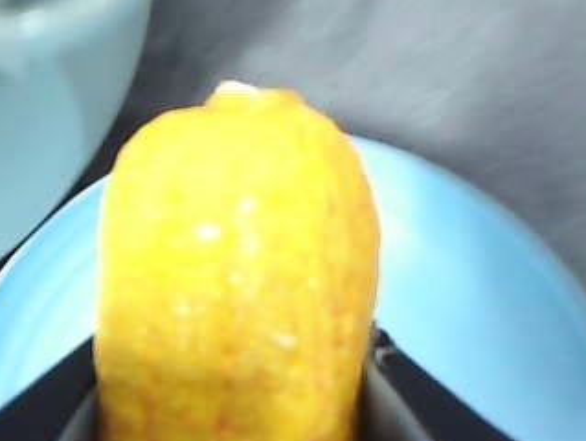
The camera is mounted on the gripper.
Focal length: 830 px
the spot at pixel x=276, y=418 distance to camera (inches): 4
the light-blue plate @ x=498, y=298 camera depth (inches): 10
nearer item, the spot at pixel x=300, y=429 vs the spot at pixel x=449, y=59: spot at pixel x=300, y=429
